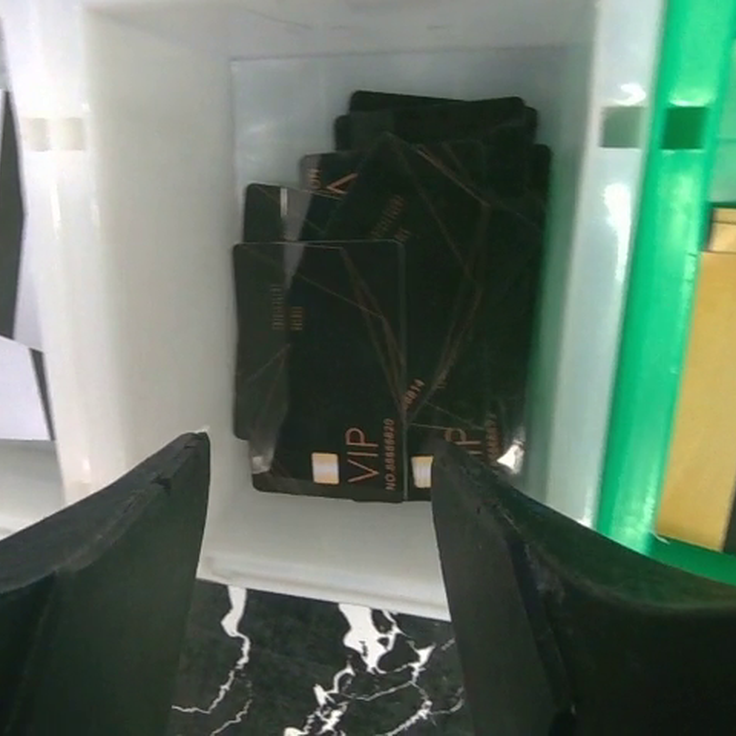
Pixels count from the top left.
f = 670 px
Q1. Do I correct left or right to get aligned with the green bin at (655, 307)?
A1. right

Q2. Q: lateral offset of the white bin at (149, 307) from the end effector's fingertips. Report lengths in millimeters.
A2. left 44

Q3. Give the along-axis distance from the fingertip plane to the white bin at (149, 307). Report lengths in millimeters. Number only.
A3. 41

